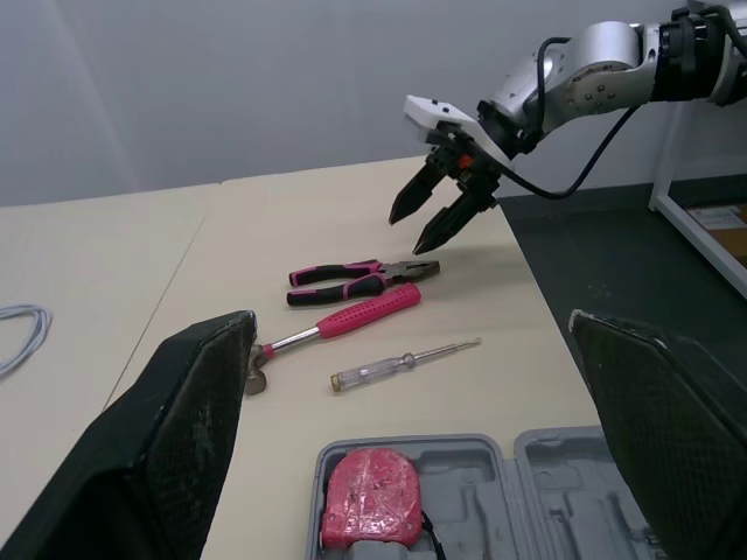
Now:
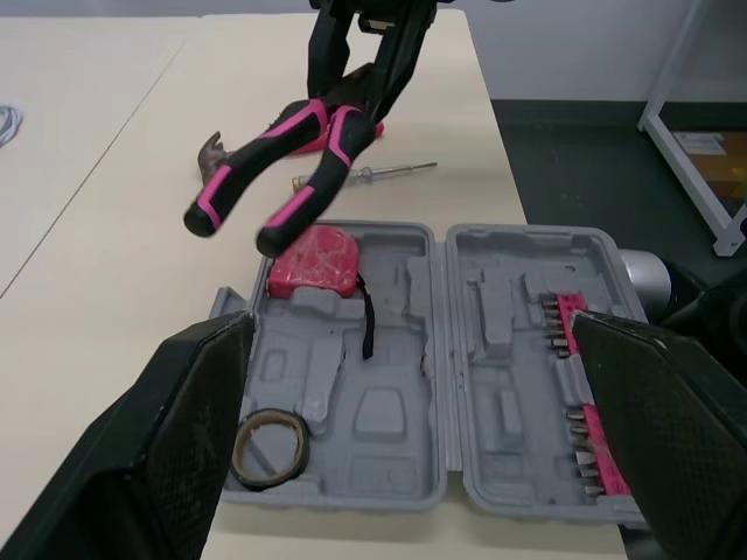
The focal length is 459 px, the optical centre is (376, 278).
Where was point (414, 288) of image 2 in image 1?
[492, 531]
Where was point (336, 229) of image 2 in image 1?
[390, 451]
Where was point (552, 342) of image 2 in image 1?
out of view
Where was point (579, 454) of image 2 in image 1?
out of view
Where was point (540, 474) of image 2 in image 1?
out of view
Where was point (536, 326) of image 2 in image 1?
out of view
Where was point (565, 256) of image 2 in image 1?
hidden
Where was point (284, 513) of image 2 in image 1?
out of view
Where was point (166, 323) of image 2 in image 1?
out of view
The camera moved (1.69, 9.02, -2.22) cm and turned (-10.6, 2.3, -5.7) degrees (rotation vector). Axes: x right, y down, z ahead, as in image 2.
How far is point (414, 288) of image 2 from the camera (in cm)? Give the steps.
Match in image 1: (492, 531)
Lens distortion: small
With the camera's turn undone = (492, 531) rotated by (10.6, -2.3, 5.7) degrees = (445, 436)
Disparity in y = 436 − 288 = 148 px
Pixels from centre = 436 − 278 = 158 px
Depth = (focal length × move down − pixels from centre × move ahead) / disparity = (459 × 9.02 − 158 × (-2.22)) / 148 = (4140.18 − (-350.76)) / 148 = 4490.94 / 148 = 30.3 cm
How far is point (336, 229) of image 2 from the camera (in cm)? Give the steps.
Match in image 1: (390, 451)
Lens distortion: small
With the camera's turn undone = (390, 451) rotated by (10.6, -2.3, 5.7) degrees = (359, 359)
Disparity in y = 359 − 229 = 130 px
Pixels from centre = 359 − 278 = 81 px
Depth = (focal length × move down − pixels from centre × move ahead) / disparity = (459 × 9.02 − 81 × (-2.22)) / 130 = (4140.18 − (-179.82)) / 130 = 4320 / 130 = 33.2 cm
